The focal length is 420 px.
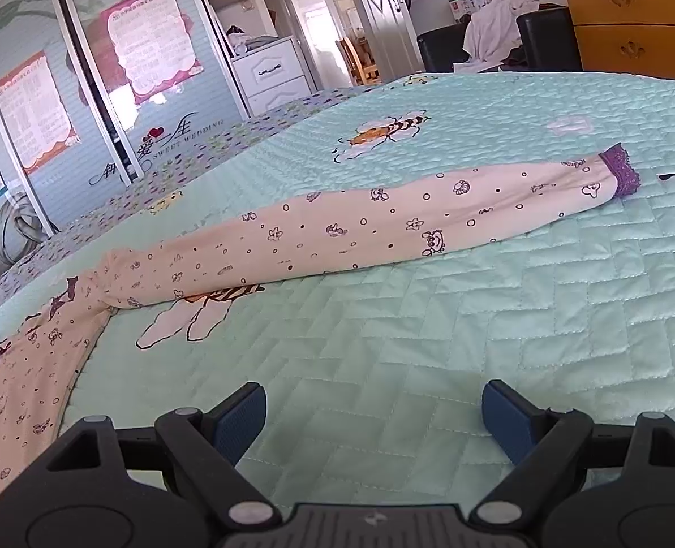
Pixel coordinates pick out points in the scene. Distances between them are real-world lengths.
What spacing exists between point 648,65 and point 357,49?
412.0 centimetres

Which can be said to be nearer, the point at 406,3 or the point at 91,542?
the point at 91,542

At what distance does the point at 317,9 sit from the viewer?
401.1 cm

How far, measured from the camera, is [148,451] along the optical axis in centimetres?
8.3

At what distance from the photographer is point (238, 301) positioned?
0.27m

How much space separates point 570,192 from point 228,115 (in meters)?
2.36

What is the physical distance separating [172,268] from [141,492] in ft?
1.01

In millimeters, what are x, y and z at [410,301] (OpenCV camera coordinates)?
(35, 13, 199)

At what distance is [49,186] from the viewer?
204.1 centimetres

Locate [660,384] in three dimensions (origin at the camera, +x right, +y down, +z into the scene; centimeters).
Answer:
(10.3, 3.5, 10.3)

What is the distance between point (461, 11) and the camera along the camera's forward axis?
1.81m

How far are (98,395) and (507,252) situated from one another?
262 mm

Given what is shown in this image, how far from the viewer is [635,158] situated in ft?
0.75

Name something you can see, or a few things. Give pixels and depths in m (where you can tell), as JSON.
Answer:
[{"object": "black chair", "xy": [540, 39], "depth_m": 0.990}, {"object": "purple lace cuff", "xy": [621, 171]}, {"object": "mint quilted bedspread", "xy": [574, 328], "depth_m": 0.142}, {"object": "wooden dresser", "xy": [647, 22], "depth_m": 0.711}]

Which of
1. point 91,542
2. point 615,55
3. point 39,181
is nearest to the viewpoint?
point 91,542

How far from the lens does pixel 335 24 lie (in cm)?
414.9

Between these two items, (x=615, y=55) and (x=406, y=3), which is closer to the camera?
(x=615, y=55)

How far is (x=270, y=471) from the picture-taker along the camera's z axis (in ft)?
0.46
